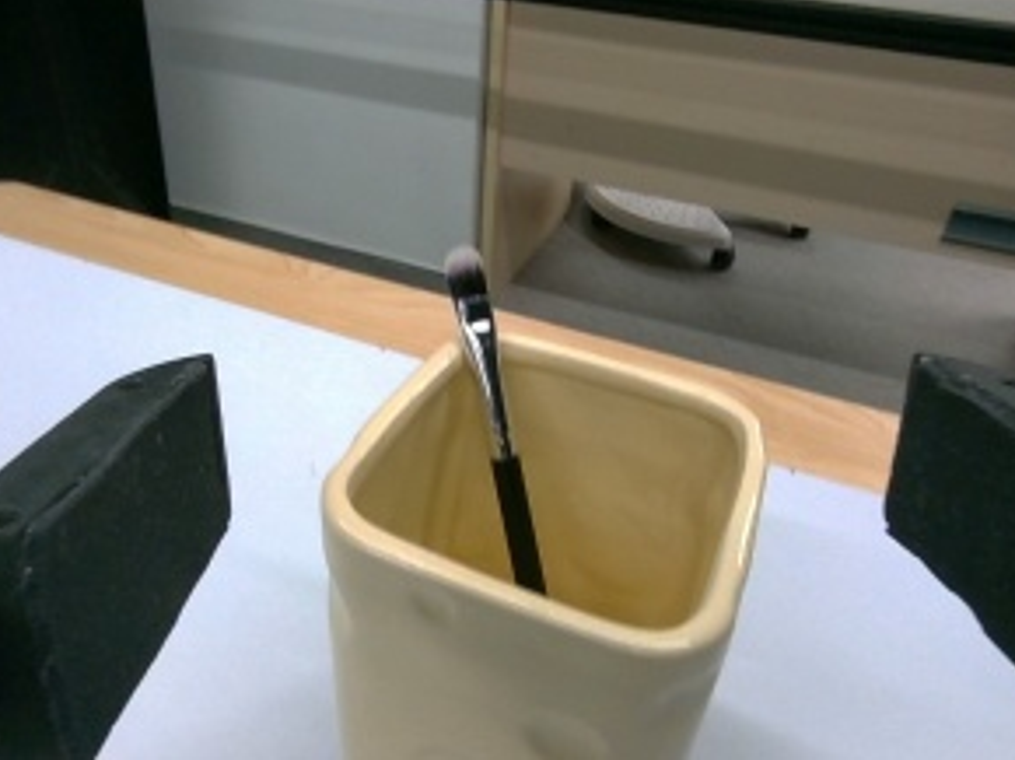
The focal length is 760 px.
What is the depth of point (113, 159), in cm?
155.8
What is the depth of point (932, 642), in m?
0.255
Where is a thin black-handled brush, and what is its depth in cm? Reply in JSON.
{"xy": [463, 264], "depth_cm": 19.1}
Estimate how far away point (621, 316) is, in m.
1.648
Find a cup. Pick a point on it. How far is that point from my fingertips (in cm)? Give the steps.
Where the fingertips would meet: at (552, 383), depth ≈ 11.2 cm
Cup: at (491, 670), depth ≈ 13.7 cm
Forward = object depth − fingertip depth = 13.7 − 11.2 = 2.5 cm
Right of the fingertips ≈ -0.9 cm
Down from the fingertips ≈ 5.4 cm
Distance = √(forward² + right² + down²) = √(2.5² + (-0.9)² + 5.4²) = 6.0 cm
